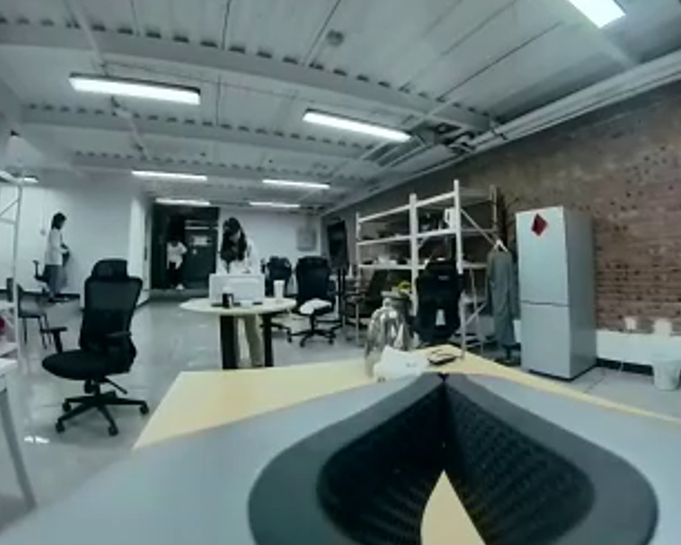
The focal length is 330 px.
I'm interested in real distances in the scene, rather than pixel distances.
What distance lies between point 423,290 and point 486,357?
1062 millimetres

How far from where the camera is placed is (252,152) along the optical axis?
504.4cm

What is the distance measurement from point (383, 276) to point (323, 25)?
122.02 inches

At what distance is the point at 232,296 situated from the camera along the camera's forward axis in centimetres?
276.8

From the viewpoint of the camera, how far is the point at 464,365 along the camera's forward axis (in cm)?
106.0

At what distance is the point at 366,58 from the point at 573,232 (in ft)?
7.72

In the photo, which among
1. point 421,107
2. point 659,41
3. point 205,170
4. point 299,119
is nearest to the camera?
point 659,41

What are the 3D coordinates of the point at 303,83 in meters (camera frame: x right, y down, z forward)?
(-0.391, -1.637, 2.727)

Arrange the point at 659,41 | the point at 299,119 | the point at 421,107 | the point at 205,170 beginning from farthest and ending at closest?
1. the point at 205,170
2. the point at 299,119
3. the point at 421,107
4. the point at 659,41

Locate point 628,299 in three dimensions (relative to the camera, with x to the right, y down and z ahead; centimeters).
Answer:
(240.9, 32.4, 220.5)

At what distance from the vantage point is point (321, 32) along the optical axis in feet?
7.34

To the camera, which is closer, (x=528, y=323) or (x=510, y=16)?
(x=510, y=16)

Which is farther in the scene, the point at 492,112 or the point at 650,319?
the point at 492,112

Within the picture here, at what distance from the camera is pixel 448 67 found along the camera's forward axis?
254.6cm

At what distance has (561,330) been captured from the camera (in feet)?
7.68

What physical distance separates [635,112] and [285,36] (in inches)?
120.86

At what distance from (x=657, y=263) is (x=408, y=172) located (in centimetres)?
390.9

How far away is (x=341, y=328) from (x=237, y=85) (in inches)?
142.16

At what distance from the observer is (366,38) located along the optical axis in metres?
2.28

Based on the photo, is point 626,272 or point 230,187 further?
point 230,187

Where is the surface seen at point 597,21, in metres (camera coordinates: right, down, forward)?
(1.389, -1.427, 1.192)

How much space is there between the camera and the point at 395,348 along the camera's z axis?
3.329 feet

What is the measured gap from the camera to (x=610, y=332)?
237.4cm
